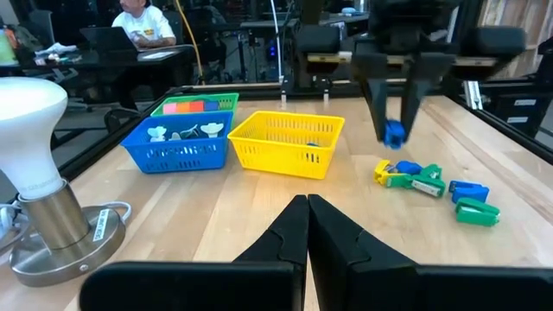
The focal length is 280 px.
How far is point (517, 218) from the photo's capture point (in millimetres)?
301

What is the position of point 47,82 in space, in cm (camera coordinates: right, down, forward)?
(-20.0, -6.5, 23.8)

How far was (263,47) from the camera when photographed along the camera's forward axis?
2849 millimetres

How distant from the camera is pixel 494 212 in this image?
29.0 centimetres

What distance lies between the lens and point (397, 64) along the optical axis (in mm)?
250

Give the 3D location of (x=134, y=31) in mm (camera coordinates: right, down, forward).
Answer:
(-1088, -956, 2086)

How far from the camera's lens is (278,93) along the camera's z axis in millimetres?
729

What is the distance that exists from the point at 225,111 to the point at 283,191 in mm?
192

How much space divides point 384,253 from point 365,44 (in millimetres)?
239

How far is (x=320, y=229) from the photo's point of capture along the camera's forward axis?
79 mm

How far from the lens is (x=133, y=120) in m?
0.598

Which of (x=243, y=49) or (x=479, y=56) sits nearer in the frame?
(x=479, y=56)

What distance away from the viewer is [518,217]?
302mm

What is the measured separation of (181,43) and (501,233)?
2.612 meters

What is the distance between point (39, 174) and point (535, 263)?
0.446 metres

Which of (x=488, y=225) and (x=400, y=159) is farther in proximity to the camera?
(x=400, y=159)

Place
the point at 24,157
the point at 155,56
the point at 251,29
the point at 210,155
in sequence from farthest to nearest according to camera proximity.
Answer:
1. the point at 251,29
2. the point at 155,56
3. the point at 210,155
4. the point at 24,157

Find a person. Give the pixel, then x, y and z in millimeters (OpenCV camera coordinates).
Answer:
(143, 22), at (-1028, -1033, 2097)
